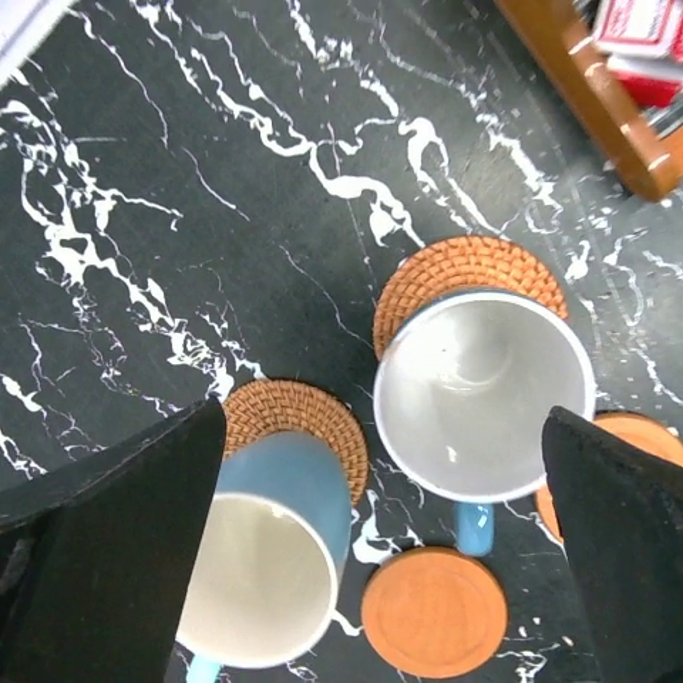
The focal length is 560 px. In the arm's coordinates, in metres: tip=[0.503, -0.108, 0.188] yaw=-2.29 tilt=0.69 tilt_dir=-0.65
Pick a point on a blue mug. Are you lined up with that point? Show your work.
Blue mug: pixel (474, 370)
Spot straight below the gripper: (392, 366)
Error right in the picture ≈ 0.040 m
Error up in the picture ≈ -0.025 m
Picture right, in the arm's axes = (cos(yaw), sin(yaw)) = (cos(-2.29), sin(-2.29)) = (-0.659, -0.752)
Picture up, in the arm's axes = (-sin(yaw), cos(yaw)) = (0.752, -0.659)
Move = error right × picture right + error up × picture up = 0.040 × (-0.659, -0.752) + (-0.025) × (0.752, -0.659) = (-0.045, -0.014) m
Target = tip + move = (0.503, -0.108) + (-0.045, -0.014) = (0.458, -0.122) m
Length of the move = √((-0.045)² + (-0.014)²) = 0.047 m
Lined up (within 0.02 m)? 0.047 ≥ 0.02, so no
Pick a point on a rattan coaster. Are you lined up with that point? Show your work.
Rattan coaster: pixel (456, 263)
Spot straight below the gripper: (392, 366)
Error right in the picture ≈ 0.029 m
Error up in the picture ≈ 0.034 m
Picture right, in the arm's axes = (cos(yaw), sin(yaw)) = (cos(-2.29), sin(-2.29)) = (-0.659, -0.752)
Picture up, in the arm's axes = (-sin(yaw), cos(yaw)) = (0.752, -0.659)
Move = error right × picture right + error up × picture up = 0.029 × (-0.659, -0.752) + 0.034 × (0.752, -0.659) = (0.006, -0.044) m
Target = tip + move = (0.503, -0.108) + (0.006, -0.044) = (0.509, -0.152) m
Length of the move = √(0.006² + (-0.044)²) = 0.044 m
Lined up (within 0.02 m)? 0.044 ≥ 0.02, so no
